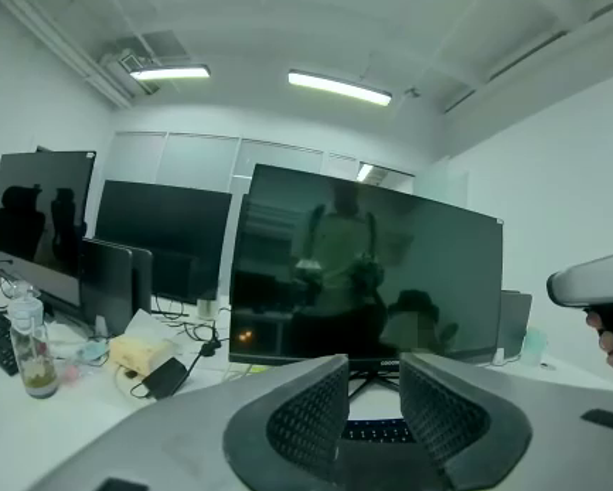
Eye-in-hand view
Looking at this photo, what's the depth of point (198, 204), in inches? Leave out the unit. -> 29.2
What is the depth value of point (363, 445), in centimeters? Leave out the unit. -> 25.2
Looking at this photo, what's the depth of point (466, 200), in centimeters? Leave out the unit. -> 196.0
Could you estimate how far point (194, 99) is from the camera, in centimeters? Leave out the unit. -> 289.4
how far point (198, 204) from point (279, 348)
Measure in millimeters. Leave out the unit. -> 589
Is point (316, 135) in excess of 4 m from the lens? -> No.
